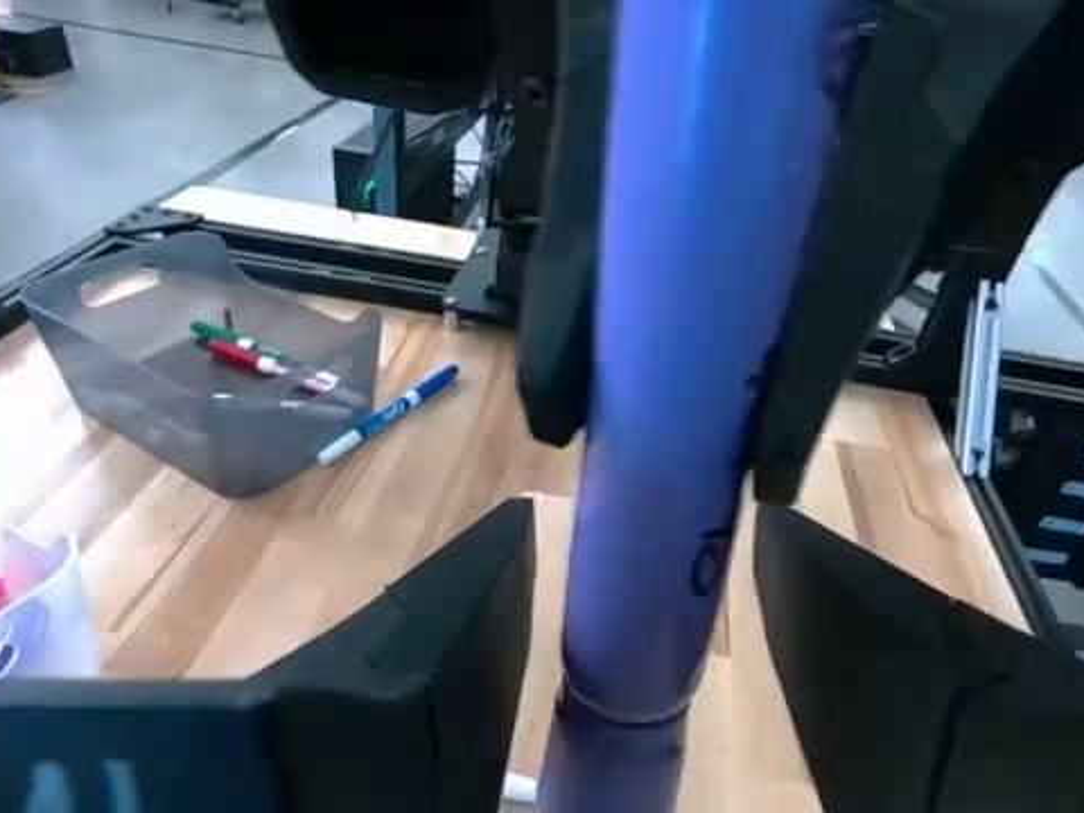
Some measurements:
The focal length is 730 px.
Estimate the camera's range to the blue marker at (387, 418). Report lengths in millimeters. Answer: Roughly 510 millimeters from the viewpoint.
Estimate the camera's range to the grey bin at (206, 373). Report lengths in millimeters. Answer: Roughly 532 millimeters from the viewpoint.
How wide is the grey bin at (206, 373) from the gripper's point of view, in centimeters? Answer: About 21.7 centimeters.
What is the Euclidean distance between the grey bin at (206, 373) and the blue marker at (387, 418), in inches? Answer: It comes to 5.7 inches.
